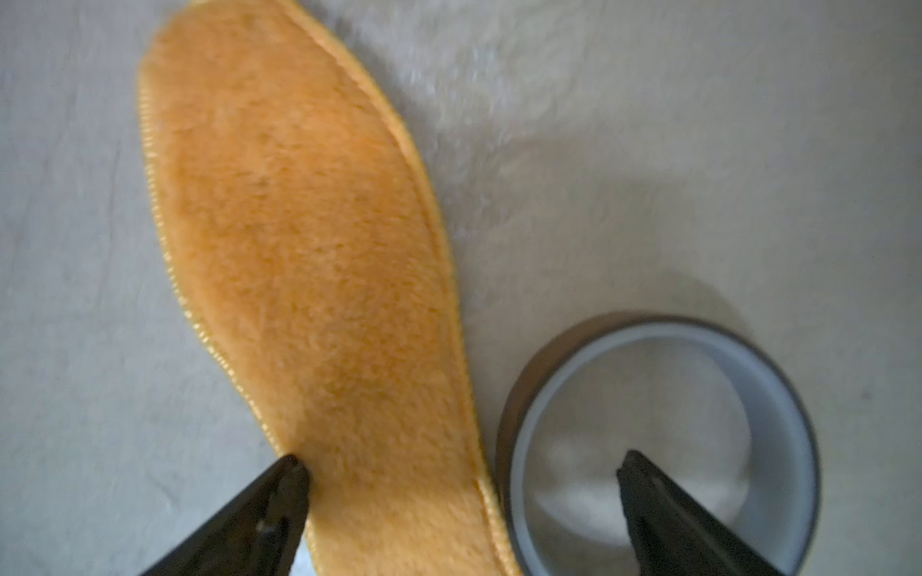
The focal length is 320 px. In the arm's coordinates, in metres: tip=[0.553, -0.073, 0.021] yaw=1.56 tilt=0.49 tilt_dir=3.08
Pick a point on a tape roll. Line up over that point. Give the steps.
Tape roll: pixel (776, 521)
Going straight down, the gripper lands at: (460, 472)
Error right in the picture ≈ 0.093 m
Error up in the picture ≈ -0.013 m
Picture right, in the arm's axes = (cos(yaw), sin(yaw)) = (cos(1.56), sin(1.56)) = (0.011, 1.000)
Picture up, in the arm's axes = (-sin(yaw), cos(yaw)) = (-1.000, 0.011)
Move = error right × picture right + error up × picture up = 0.093 × (0.011, 1.000) + (-0.013) × (-1.000, 0.011) = (0.014, 0.093) m
Target = tip + move = (0.553, -0.073) + (0.014, 0.093) = (0.567, 0.020) m
Distance to move = √(0.014² + 0.093²) = 0.094 m
Lined up before the move (within 0.02 m)? 0.094 ≥ 0.02, so no
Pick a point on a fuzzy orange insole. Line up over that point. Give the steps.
Fuzzy orange insole: pixel (305, 243)
Going straight down, the gripper lands at: (460, 472)
Error right in the picture ≈ -0.046 m
Error up in the picture ≈ 0.062 m
Picture right, in the arm's axes = (cos(yaw), sin(yaw)) = (cos(1.56), sin(1.56)) = (0.011, 1.000)
Picture up, in the arm's axes = (-sin(yaw), cos(yaw)) = (-1.000, 0.011)
Move = error right × picture right + error up × picture up = -0.046 × (0.011, 1.000) + 0.062 × (-1.000, 0.011) = (-0.063, -0.045) m
Target = tip + move = (0.553, -0.073) + (-0.063, -0.045) = (0.490, -0.118) m
Distance to move = √((-0.063)² + (-0.045)²) = 0.077 m
Lined up before the move (within 0.02 m)? 0.077 ≥ 0.02, so no
